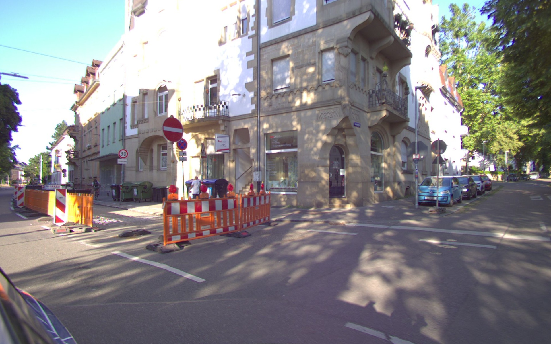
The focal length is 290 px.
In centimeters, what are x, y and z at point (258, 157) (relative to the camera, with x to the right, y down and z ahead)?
(-72, -72, 1551)

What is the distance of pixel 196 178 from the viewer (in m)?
19.1

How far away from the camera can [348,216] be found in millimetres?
11610

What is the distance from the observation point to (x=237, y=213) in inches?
298

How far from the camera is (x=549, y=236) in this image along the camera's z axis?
6.85 m

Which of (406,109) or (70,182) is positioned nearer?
(406,109)

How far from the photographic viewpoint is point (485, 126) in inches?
1747

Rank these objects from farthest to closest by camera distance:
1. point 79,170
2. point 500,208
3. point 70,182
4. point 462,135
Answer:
point 70,182 → point 79,170 → point 462,135 → point 500,208

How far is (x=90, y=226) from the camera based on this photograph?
890 cm

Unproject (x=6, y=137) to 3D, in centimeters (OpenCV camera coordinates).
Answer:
(-3213, -392, 3478)

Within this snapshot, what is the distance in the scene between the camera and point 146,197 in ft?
65.5

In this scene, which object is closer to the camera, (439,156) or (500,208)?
(439,156)

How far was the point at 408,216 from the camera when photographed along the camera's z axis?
449 inches

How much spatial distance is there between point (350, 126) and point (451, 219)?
17.8 feet

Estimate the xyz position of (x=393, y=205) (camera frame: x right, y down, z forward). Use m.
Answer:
(6.36, 1.76, 14.87)

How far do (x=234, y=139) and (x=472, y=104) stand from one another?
3692 cm

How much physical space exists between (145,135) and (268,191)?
10966mm

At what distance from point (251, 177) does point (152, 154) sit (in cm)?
861

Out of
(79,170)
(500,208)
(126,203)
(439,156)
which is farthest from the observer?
(79,170)

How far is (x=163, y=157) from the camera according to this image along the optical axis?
21.0 meters

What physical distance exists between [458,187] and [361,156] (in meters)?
5.14

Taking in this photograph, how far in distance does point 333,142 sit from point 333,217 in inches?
149
